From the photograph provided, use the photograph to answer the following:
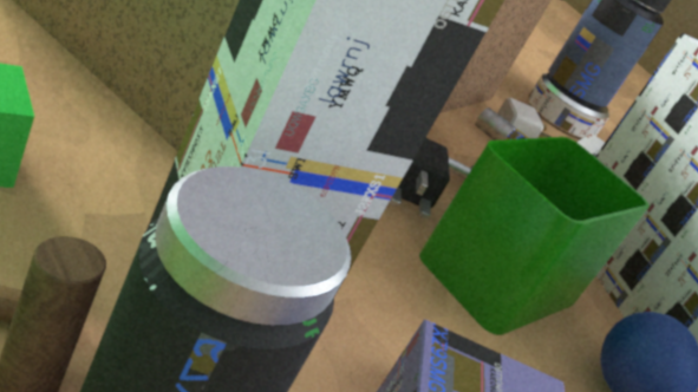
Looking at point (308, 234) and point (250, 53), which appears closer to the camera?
point (308, 234)

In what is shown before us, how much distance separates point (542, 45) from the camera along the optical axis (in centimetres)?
103.2

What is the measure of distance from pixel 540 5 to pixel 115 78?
0.401 metres

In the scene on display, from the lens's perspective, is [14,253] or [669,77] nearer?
[14,253]

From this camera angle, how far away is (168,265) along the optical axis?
0.214 metres

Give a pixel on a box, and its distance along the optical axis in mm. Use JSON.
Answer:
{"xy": [351, 33], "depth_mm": 260}

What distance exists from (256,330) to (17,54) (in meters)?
0.318

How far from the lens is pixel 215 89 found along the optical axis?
0.322 metres

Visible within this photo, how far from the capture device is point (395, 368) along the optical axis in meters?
0.297

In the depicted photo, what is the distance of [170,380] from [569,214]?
348mm

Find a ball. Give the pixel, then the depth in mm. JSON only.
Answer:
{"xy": [651, 363], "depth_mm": 404}

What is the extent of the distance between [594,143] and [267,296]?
558 millimetres

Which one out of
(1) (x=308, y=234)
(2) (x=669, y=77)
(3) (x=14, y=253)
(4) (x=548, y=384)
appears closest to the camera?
(1) (x=308, y=234)

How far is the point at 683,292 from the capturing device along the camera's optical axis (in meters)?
0.476

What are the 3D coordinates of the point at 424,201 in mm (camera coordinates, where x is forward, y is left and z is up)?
(509, -51, -4)

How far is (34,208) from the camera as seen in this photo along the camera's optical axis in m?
0.364

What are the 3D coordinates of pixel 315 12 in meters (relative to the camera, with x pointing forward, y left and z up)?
(0.250, 0.011, 0.061)

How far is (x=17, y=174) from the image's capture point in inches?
14.33

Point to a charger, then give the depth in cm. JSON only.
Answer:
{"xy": [424, 178], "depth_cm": 49.2}

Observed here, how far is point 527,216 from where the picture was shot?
16.09 inches
